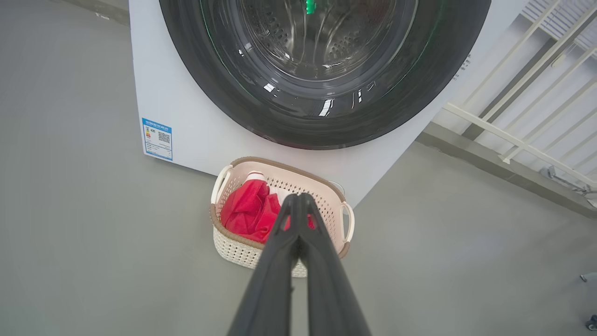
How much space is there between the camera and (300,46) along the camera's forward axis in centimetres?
43.2

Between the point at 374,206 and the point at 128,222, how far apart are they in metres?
0.695

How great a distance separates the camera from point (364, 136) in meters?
0.450

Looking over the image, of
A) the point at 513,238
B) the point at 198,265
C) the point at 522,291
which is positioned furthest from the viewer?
the point at 513,238

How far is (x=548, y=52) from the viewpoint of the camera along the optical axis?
1156 mm

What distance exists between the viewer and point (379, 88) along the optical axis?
0.406m

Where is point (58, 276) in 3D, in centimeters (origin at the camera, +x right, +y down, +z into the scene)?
(-41.0, 19.3, 35.6)

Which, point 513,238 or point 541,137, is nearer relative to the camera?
point 513,238

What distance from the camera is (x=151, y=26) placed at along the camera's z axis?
0.378 metres

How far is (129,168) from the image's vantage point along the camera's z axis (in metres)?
0.554

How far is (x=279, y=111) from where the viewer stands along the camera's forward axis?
17.08 inches

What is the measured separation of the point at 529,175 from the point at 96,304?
2108mm

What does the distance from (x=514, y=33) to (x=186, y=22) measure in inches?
60.75

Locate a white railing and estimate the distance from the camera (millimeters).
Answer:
[522,140], 1416 millimeters

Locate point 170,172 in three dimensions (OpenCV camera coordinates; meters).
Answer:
(-0.336, 0.026, 0.586)

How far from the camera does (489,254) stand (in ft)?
2.677

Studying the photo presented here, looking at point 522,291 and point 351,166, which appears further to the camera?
point 522,291

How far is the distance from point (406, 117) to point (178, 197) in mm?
534
